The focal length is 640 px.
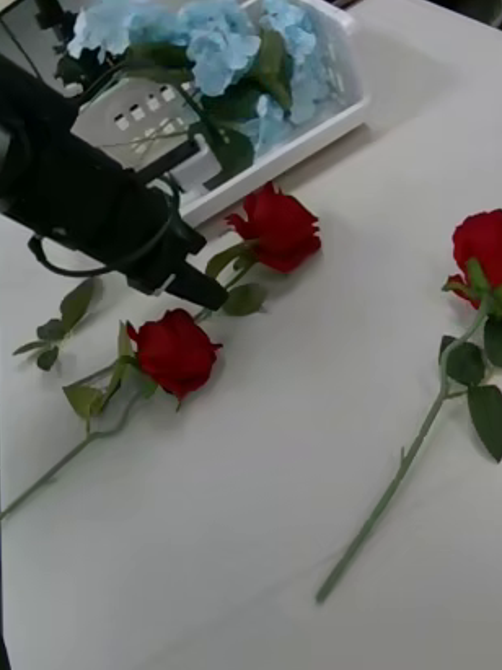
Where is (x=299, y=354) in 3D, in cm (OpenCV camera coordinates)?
(4.3, 1.7, 56.5)

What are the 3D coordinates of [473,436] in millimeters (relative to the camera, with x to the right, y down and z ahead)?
(155, 70, 440)

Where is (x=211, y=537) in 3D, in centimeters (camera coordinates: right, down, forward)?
(-3.0, 15.2, 48.5)

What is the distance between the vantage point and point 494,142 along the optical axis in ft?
2.060

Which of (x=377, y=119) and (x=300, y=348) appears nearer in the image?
(x=300, y=348)

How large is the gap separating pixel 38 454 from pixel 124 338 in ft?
0.462

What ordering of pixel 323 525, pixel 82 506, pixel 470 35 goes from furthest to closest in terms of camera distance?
1. pixel 470 35
2. pixel 82 506
3. pixel 323 525

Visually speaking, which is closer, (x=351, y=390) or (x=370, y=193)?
(x=351, y=390)

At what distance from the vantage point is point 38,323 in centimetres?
79.3

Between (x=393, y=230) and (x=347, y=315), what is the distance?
0.107 m

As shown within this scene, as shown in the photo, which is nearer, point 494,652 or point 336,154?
point 494,652

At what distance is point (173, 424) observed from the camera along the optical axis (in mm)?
579

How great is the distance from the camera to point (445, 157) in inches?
25.48

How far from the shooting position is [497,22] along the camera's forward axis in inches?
58.76

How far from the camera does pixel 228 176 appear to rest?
76.6 centimetres

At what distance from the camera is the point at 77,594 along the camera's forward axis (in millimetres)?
508

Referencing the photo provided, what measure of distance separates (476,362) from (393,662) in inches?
8.40

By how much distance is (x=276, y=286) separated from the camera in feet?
2.093

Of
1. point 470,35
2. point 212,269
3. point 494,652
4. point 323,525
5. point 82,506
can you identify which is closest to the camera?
point 494,652

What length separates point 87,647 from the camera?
0.474 meters

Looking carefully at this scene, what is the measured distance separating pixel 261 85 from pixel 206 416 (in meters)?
0.432

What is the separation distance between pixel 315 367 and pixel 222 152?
34.3 cm

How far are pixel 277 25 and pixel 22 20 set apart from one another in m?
1.715
